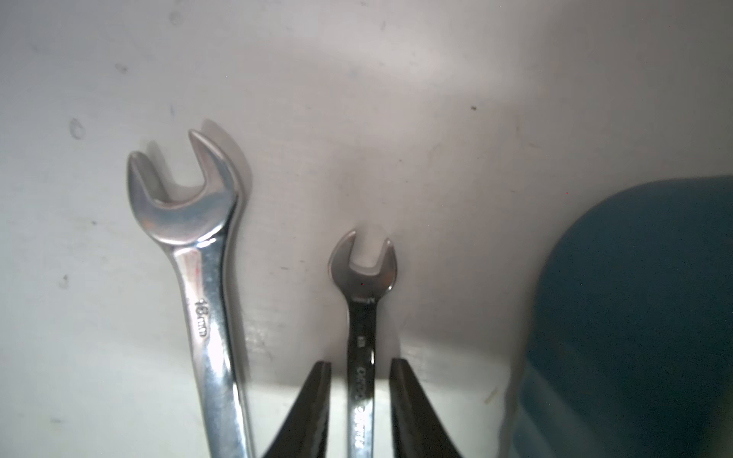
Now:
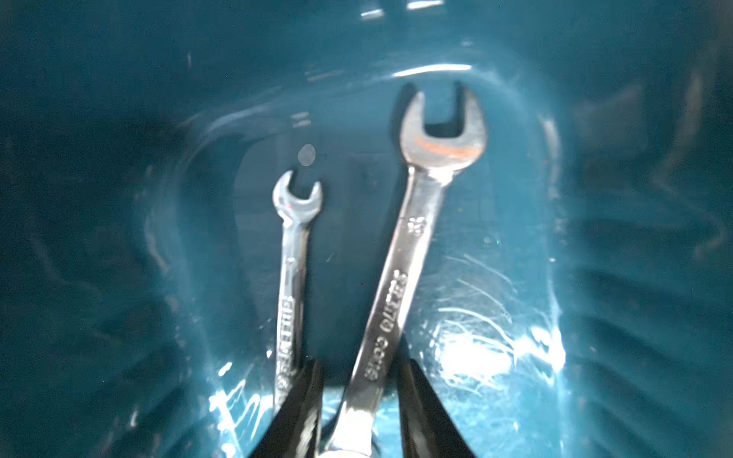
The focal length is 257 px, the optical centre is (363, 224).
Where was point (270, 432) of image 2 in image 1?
on the gripper
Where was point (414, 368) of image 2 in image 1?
on the gripper
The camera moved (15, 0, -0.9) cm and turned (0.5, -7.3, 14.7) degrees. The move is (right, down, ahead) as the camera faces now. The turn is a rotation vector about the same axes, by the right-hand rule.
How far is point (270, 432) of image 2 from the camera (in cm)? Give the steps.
In image 1: it moves with the camera, so can't triangulate
Estimated depth ≈ 6.3 cm
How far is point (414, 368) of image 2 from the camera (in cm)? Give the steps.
In image 1: it moves with the camera, so can't triangulate
Estimated depth ≈ 8.6 cm
